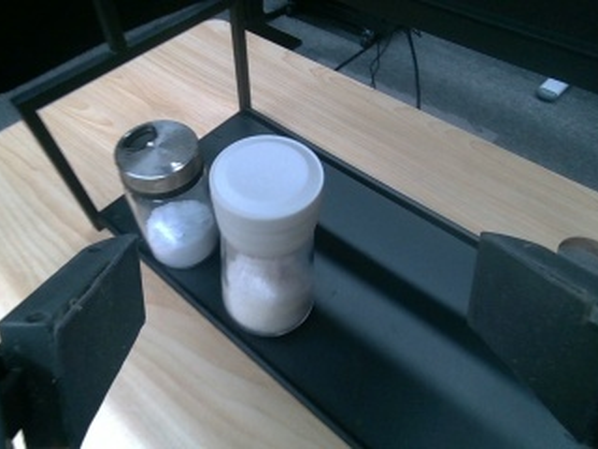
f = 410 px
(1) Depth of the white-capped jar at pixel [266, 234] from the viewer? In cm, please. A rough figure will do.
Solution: 19 centimeters from the camera.
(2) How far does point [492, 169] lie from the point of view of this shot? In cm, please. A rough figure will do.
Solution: About 41 centimeters.
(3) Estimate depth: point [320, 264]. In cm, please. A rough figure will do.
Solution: That's 32 centimeters.
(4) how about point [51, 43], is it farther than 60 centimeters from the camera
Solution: yes
